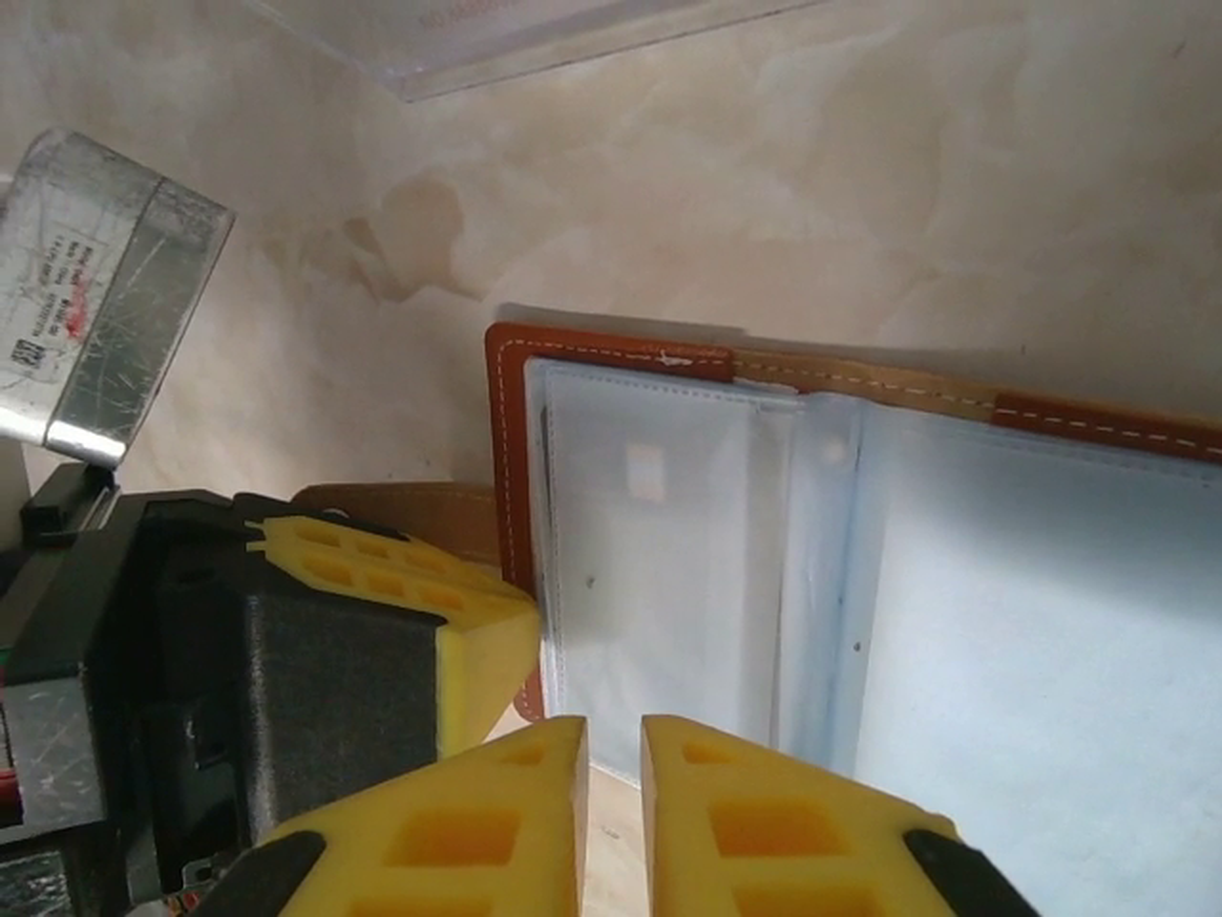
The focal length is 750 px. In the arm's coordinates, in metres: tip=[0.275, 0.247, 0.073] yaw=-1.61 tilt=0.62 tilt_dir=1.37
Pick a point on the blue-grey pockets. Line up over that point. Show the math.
Blue-grey pockets: at (671, 535)
Going straight down, the gripper lands at: (783, 581)
Gap right in the picture: about -0.023 m
Gap up in the picture: about 0.003 m
Picture right, in the arm's axes = (cos(yaw), sin(yaw)) = (cos(-1.61), sin(-1.61)) = (-0.039, -0.999)
Picture up, in the arm's axes = (-sin(yaw), cos(yaw)) = (0.999, -0.039)
Move = gap right * picture right + gap up * picture up = -0.023 * (-0.039, -0.999) + 0.003 * (0.999, -0.039) = (0.004, 0.023) m
Target = tip + move = (0.275, 0.247) + (0.004, 0.023) = (0.279, 0.270) m
Length of the move = sqrt(0.004^2 + 0.023^2) = 0.023 m
Lined up to begin with (within 0.02 m)? 0.023 >= 0.02, so no
